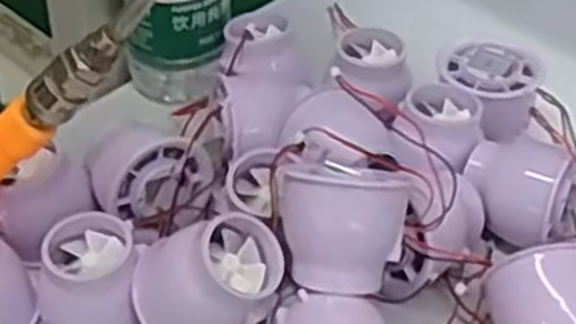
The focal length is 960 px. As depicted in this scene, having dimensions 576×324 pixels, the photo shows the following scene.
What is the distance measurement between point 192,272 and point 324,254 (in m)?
0.057

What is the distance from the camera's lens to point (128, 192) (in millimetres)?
471

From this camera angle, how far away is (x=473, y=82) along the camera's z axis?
0.518 metres

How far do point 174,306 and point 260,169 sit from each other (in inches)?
3.24

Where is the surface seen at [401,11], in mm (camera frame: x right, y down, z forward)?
(78, -103, 655)

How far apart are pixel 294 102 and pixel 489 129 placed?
0.362 ft

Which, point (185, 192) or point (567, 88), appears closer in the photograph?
point (185, 192)

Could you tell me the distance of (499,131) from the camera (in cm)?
52.6

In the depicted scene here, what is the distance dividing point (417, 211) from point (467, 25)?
9.83 inches

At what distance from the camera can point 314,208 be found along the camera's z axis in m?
0.415

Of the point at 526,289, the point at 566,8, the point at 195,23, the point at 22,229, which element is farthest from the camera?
the point at 566,8

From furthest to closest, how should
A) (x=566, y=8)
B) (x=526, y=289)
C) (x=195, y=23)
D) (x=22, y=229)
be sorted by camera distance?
(x=566, y=8), (x=195, y=23), (x=22, y=229), (x=526, y=289)

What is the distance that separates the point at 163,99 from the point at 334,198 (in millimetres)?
212

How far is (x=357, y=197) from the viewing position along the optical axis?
1.346 feet

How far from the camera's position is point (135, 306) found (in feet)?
1.413

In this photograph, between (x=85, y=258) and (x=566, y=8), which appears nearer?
(x=85, y=258)

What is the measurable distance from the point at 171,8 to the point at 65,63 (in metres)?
0.136

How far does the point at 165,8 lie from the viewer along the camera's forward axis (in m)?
0.529

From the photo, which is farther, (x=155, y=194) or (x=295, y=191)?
(x=155, y=194)

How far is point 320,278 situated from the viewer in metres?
0.420

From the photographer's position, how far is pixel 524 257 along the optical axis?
0.419 metres

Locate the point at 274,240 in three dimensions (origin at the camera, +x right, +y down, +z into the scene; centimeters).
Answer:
(-0.6, 3.5, 43.0)

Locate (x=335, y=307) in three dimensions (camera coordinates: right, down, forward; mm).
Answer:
(20, 63, 415)
